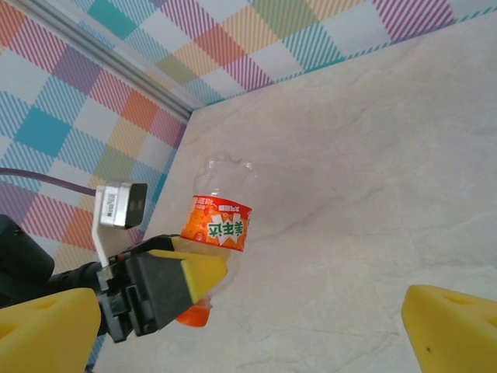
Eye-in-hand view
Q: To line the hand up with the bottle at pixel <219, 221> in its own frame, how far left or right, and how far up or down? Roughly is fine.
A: 1 inch to the left / 3 inches down
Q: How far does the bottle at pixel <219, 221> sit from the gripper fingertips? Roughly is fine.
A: about 7 inches
